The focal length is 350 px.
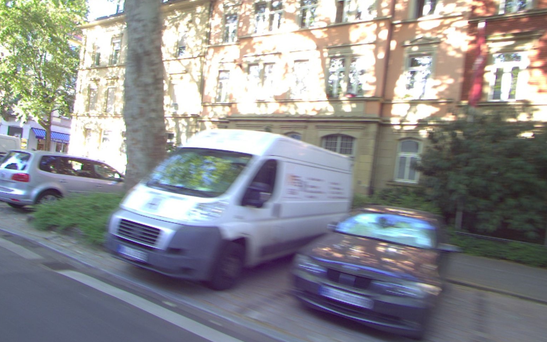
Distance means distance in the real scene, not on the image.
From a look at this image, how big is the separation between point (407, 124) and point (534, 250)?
716 cm

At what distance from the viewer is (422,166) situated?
13990 mm

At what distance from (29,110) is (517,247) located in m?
29.4

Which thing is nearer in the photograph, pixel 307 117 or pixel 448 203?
pixel 448 203

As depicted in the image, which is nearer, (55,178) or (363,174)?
(55,178)

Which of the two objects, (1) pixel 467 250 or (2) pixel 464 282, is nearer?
(2) pixel 464 282

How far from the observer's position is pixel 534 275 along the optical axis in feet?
29.2

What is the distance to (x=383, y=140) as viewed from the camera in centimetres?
1630

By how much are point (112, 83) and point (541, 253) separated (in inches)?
1105

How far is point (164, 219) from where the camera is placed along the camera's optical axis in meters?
4.70

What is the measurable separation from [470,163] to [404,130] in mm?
4673

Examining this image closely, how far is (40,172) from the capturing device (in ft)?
29.4

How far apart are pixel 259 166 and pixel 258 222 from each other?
0.83 meters

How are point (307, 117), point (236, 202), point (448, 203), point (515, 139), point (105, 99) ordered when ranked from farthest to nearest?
point (105, 99), point (307, 117), point (448, 203), point (515, 139), point (236, 202)

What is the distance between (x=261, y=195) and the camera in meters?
5.06

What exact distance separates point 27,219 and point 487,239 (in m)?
12.6

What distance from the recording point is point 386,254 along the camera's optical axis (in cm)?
445

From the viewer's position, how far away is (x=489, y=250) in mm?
10649

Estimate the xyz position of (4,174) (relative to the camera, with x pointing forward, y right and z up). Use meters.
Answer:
(8.87, -6.86, -0.09)

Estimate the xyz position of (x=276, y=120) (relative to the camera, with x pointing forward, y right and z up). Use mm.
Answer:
(18455, 175, 2547)

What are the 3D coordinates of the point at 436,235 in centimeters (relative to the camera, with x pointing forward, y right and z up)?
(509, 239, -91)

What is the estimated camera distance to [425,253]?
15.3ft

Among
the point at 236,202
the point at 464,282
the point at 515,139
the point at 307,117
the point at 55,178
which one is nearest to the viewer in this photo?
the point at 236,202
